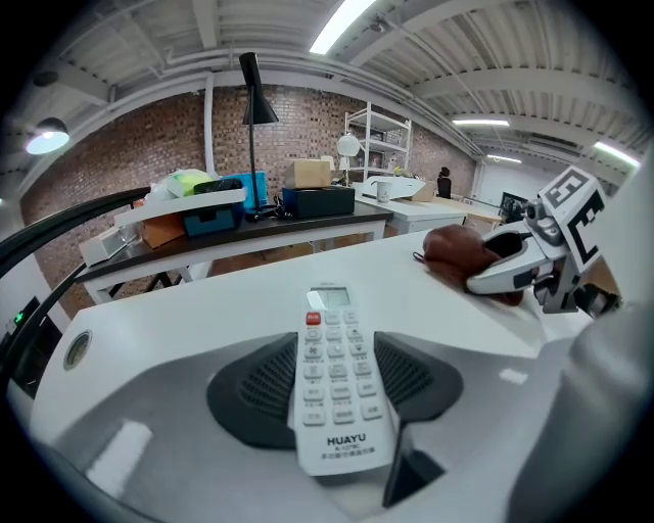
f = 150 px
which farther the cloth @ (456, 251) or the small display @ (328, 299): The cloth
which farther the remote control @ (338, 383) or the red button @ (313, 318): The red button
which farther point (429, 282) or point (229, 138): Point (229, 138)
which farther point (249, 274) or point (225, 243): Point (225, 243)
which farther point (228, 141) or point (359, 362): Point (228, 141)
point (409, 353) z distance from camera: 2.5 in
